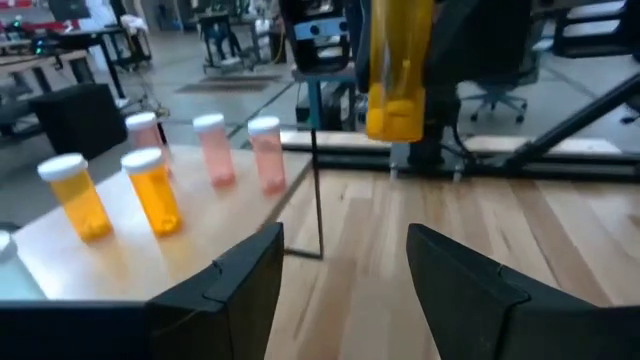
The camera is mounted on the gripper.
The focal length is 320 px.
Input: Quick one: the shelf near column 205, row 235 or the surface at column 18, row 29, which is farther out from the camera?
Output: the surface at column 18, row 29
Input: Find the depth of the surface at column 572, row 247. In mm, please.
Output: 398 millimeters
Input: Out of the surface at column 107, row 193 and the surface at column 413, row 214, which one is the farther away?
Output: the surface at column 413, row 214
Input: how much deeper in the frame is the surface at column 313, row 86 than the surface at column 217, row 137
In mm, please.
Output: 1352 millimeters
